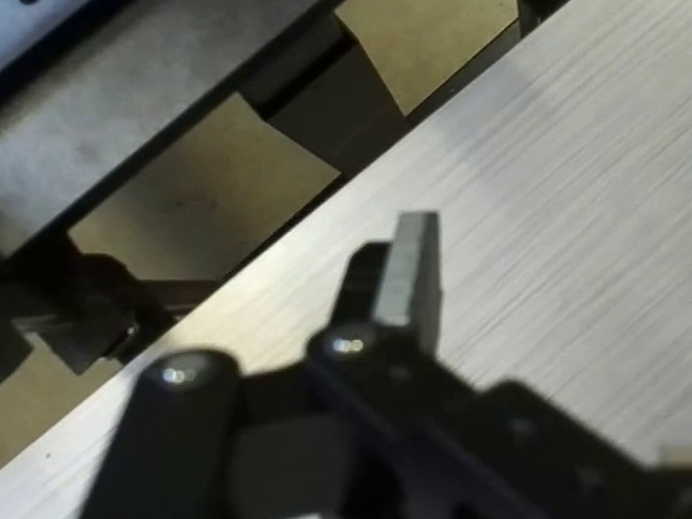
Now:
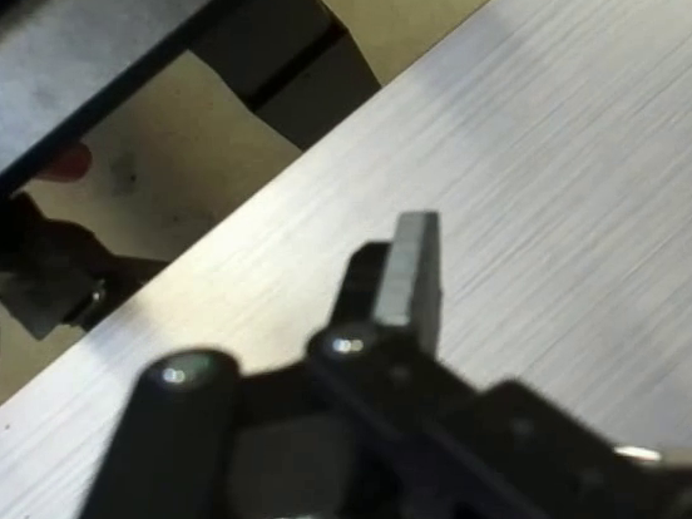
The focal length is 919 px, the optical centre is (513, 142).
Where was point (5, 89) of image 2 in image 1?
[51, 144]
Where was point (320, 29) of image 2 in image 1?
[334, 40]
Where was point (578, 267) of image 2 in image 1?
[589, 311]
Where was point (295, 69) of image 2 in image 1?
[306, 80]
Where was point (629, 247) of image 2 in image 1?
[638, 292]
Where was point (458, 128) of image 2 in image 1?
[476, 175]
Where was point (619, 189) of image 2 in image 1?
[629, 237]
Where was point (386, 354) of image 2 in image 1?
on the gripper
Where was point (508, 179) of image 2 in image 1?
[524, 226]
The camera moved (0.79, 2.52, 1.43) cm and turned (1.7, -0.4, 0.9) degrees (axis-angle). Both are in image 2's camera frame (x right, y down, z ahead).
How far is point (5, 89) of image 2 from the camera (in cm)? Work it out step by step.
In image 1: (51, 144)
Lens distortion: small
With the camera's turn undone = (51, 144) rotated by (-1.7, 0.4, -0.9) degrees = (59, 178)
Parallax in y = 178 − 89 = 89 px
Pixels from centre = 178 − 142 = 36 px
Depth = (focal length × move down − pixels from centre × move ahead) / parallax = (919 × 2.52 − 36 × 1.43) / 89 = (2315.88 − 51.48) / 89 = 2264.4 / 89 = 25.4 cm
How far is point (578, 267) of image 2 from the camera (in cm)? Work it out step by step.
In image 1: (589, 311)
Lens distortion: small
With the camera's turn undone = (589, 311) rotated by (-1.7, 0.4, -0.9) degrees = (599, 338)
Parallax in y = 338 − 267 = 71 px
Pixels from centre = 338 − 142 = 196 px
Depth = (focal length × move down − pixels from centre × move ahead) / parallax = (919 × 2.52 − 196 × 1.43) / 71 = (2315.88 − 280.28) / 71 = 2035.6 / 71 = 28.7 cm
